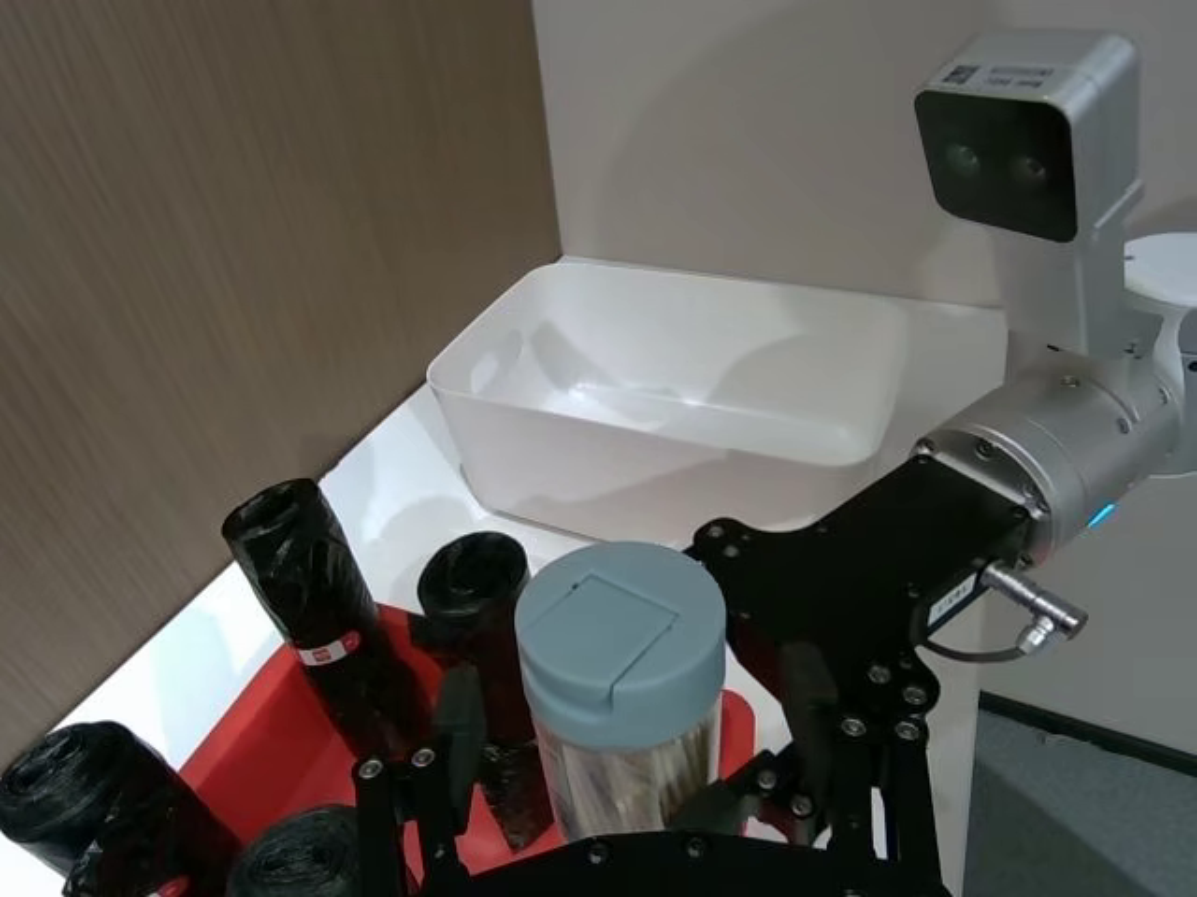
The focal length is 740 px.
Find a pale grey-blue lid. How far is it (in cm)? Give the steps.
Location: (621, 621)
Opposite edges: (620, 542), (620, 748)
Span in the image = 748 − 542 = 206 px
True span ≈ 4.9 cm
Distance from the camera = focal length × true span ÷ span in the image = 740 × 4.9 ÷ 206 = 17.6 cm
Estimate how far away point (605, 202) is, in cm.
82.0
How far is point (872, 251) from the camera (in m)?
0.729
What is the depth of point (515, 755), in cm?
33.7
